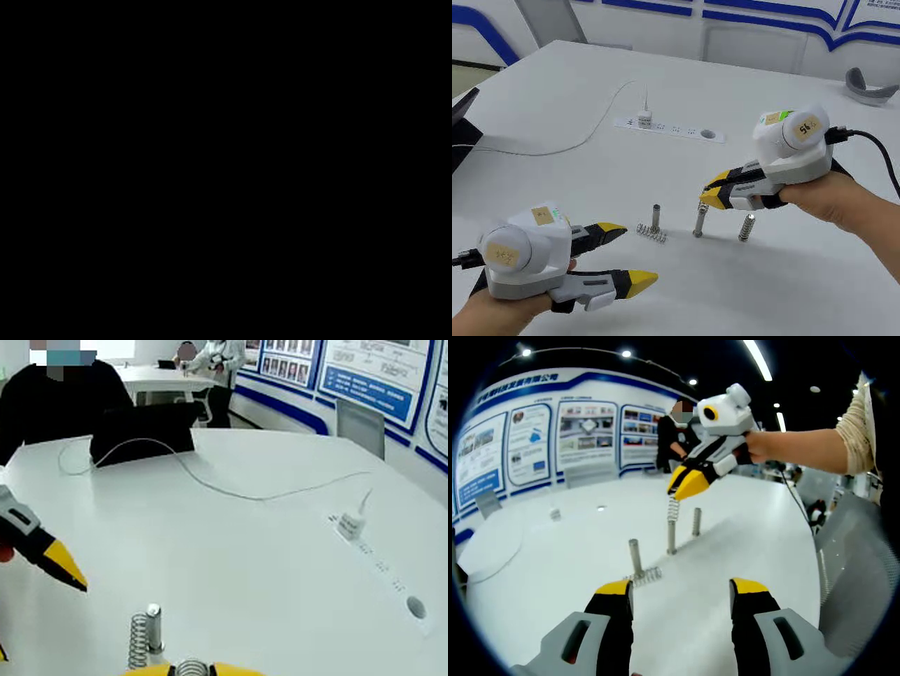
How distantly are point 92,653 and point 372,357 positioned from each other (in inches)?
103.90

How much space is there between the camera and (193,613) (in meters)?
0.253

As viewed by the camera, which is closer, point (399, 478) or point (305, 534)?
point (305, 534)

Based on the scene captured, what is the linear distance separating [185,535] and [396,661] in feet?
1.017

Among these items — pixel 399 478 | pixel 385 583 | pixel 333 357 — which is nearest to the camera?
pixel 385 583

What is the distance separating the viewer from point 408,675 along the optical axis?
8.23 inches

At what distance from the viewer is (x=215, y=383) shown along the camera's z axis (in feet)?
6.967

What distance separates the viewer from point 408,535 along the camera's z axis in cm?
46.5

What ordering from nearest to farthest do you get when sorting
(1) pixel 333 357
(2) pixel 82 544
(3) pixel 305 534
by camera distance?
(2) pixel 82 544 → (3) pixel 305 534 → (1) pixel 333 357

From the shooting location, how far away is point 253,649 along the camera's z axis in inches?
8.97

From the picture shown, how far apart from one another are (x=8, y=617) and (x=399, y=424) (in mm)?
2437

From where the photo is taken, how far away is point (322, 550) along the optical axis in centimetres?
37.4

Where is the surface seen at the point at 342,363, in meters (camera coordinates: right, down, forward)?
(1.164, -1.401, 2.192)

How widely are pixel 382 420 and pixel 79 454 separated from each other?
5.368ft

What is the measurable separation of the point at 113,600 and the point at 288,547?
23.7cm

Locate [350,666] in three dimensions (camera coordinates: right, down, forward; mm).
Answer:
(133, 153, 220)

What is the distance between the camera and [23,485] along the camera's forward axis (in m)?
0.410

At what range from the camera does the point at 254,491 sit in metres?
0.490

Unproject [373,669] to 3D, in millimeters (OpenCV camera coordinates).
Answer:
(163, 161, 218)

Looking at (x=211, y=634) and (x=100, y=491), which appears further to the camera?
(x=100, y=491)

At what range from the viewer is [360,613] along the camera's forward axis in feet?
0.926

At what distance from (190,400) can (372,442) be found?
1.398 m

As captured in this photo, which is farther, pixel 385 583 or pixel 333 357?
pixel 333 357
